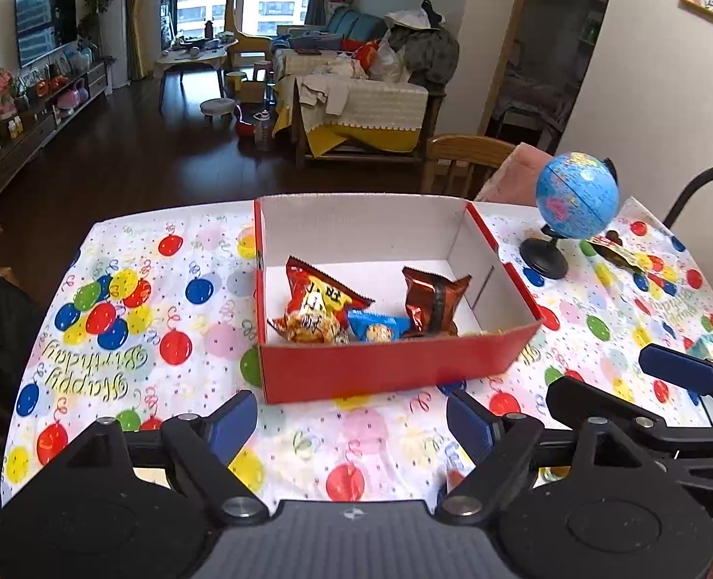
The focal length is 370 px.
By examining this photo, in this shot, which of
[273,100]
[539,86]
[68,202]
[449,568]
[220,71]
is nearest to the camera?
[449,568]

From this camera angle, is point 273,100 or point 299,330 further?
point 273,100

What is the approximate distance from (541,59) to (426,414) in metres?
4.506

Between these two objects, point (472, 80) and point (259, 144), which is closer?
point (472, 80)

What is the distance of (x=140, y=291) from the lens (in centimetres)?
42.7

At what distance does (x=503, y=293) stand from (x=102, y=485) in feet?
1.377

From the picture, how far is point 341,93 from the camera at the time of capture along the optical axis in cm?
171.0

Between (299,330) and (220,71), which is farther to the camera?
(220,71)

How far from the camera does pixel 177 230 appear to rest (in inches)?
20.29

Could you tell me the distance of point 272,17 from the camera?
11.869 ft

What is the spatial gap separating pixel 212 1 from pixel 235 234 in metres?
4.644

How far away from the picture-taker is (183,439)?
0.265ft

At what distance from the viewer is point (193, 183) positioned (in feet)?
6.360

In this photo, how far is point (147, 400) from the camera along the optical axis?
329mm

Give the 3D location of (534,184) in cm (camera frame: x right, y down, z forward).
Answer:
(47.4, -28.4, 89.5)

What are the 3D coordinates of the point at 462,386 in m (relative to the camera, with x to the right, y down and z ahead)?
(0.119, 0.108, 0.397)

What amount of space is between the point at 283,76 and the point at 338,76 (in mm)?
642

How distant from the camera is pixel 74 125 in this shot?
97.91 inches

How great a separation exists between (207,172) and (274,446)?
2.081 m

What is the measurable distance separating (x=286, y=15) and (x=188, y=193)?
333.6 centimetres

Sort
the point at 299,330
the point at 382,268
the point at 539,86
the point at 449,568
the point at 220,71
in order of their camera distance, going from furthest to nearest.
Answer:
the point at 539,86, the point at 220,71, the point at 382,268, the point at 299,330, the point at 449,568

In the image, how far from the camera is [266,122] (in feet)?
6.909

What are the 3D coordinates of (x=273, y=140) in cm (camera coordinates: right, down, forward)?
(-53.2, -97.0, 225.3)
